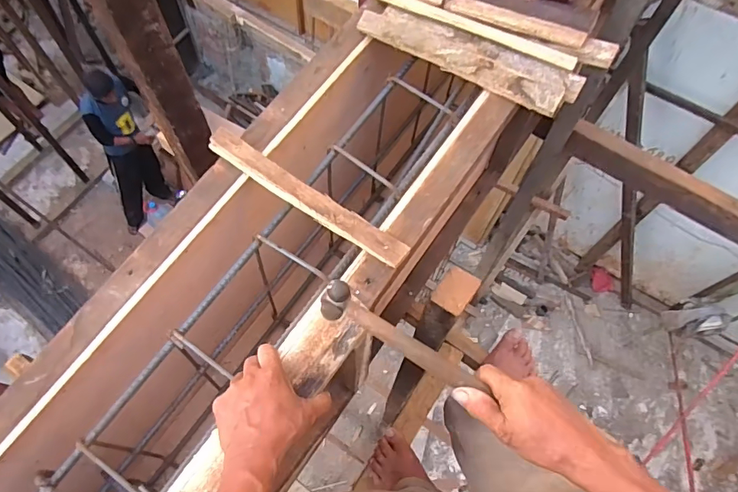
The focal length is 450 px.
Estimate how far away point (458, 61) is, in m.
0.683
